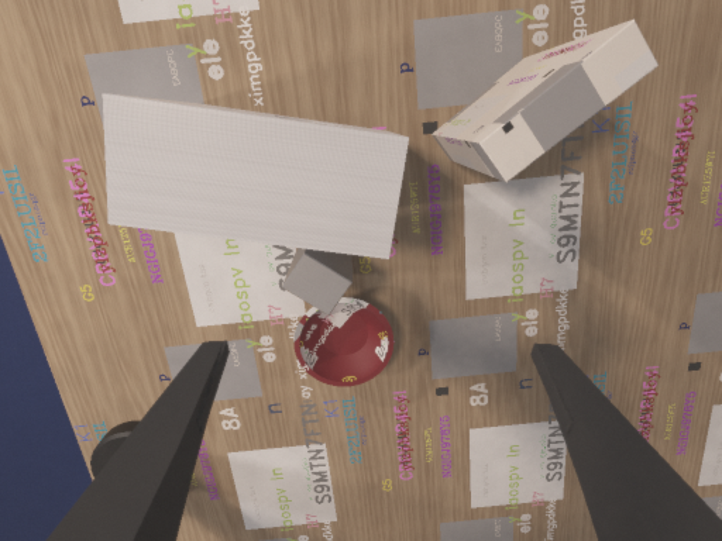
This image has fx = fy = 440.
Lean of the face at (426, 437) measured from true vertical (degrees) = 90
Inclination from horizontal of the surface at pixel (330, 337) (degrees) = 0
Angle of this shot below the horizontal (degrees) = 71
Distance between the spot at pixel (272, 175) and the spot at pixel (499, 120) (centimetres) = 12.3
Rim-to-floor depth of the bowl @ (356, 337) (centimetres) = 1.9
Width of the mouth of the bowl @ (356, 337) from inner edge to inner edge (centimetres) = 7.8
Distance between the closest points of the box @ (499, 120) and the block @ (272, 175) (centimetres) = 3.6
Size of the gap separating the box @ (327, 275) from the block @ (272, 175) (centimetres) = 1.9
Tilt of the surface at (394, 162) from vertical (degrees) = 90
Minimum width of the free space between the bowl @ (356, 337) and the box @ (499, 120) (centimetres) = 13.5
